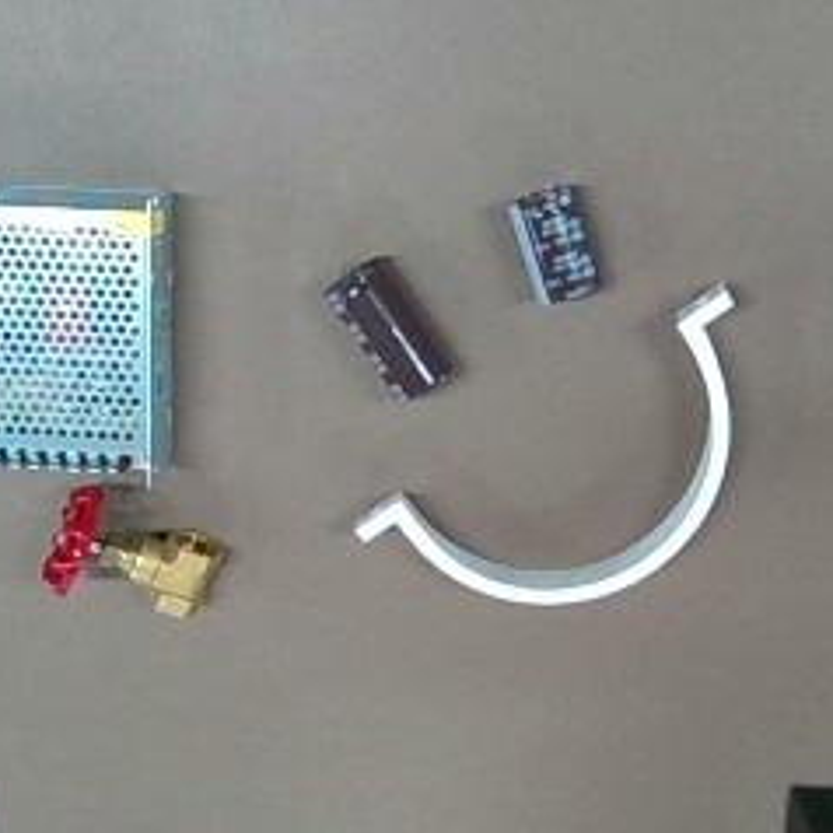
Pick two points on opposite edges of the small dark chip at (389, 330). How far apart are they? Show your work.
Real size ≈ 6.2 cm
Opposite edges: (354, 272), (426, 392)
Apparent size = √((426 − 354)² + (392 − 272)²) = 140 px
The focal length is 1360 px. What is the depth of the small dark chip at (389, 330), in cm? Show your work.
Depth = focal length × real size ÷ apparent size = 1360 × 6.2 ÷ 140 = 60.2 cm
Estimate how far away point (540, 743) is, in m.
0.658
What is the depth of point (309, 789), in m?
0.670
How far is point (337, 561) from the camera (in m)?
0.646
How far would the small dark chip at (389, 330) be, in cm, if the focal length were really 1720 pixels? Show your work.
Depth = focal length × real size ÷ apparent size = 1720 × 6.2 ÷ 140 = 76.2 cm
